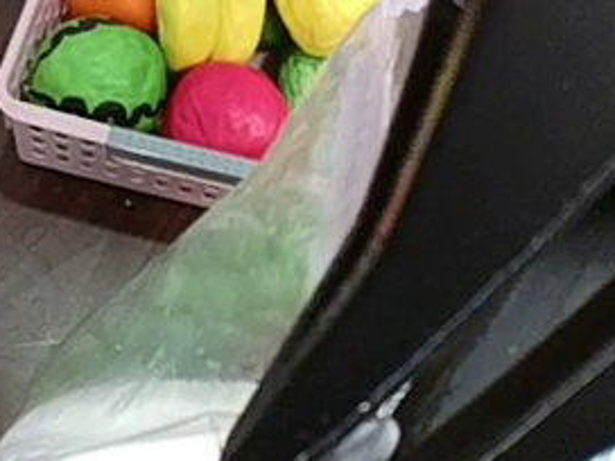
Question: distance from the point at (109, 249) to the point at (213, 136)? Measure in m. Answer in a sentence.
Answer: The actual distance between the point at (109, 249) and the point at (213, 136) is close to 0.09 metres.

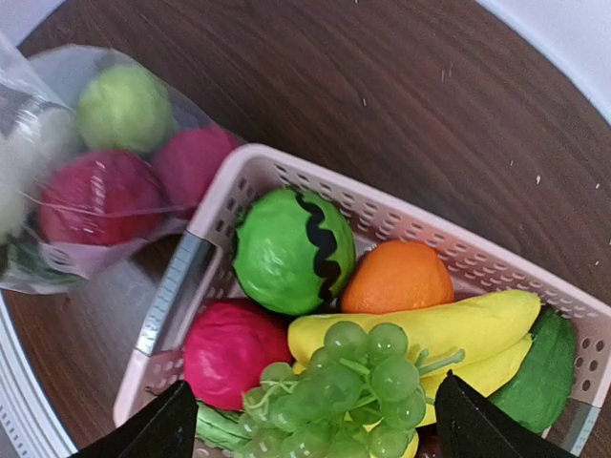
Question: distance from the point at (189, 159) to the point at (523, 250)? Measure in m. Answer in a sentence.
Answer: The actual distance between the point at (189, 159) and the point at (523, 250) is close to 0.27 metres.

